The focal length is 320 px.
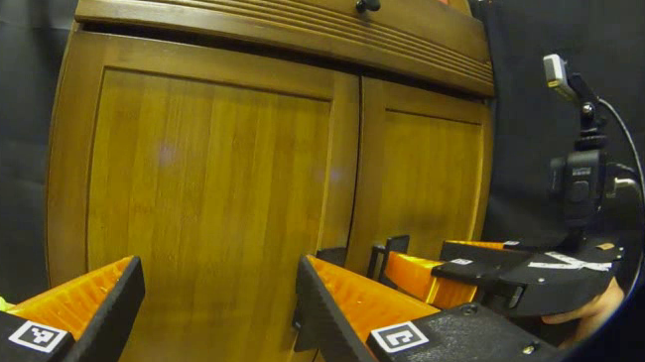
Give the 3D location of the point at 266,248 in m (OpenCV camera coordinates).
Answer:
(-0.045, 0.067, 0.270)

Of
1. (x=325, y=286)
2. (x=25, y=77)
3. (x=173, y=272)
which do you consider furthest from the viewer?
(x=25, y=77)

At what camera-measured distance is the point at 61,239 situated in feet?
0.57

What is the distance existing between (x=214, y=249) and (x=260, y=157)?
0.10 m

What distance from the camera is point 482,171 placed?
42.7 centimetres

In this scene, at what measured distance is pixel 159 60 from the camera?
198 mm

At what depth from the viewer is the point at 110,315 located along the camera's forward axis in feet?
0.30

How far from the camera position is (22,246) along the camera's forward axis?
0.41 metres

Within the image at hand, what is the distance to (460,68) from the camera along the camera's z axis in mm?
376

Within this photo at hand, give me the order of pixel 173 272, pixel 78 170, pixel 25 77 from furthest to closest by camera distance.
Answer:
pixel 25 77 > pixel 173 272 > pixel 78 170

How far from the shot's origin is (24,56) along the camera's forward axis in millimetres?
348

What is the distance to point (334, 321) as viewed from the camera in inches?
4.24

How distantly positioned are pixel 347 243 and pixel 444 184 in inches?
6.19

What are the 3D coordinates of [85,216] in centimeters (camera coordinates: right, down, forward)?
(-16.5, 3.9, 18.3)

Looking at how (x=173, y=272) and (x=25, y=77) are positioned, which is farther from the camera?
(x=25, y=77)

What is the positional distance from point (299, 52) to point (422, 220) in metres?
0.26

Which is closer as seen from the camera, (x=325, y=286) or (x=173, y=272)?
(x=325, y=286)

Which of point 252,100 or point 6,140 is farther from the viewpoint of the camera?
point 6,140

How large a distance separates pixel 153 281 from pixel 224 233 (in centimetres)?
7.5

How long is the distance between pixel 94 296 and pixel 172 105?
0.558 feet

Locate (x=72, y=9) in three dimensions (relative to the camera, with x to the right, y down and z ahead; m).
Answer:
(-0.465, -0.366, 0.379)

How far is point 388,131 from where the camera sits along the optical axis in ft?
1.07

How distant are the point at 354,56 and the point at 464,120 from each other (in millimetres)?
207
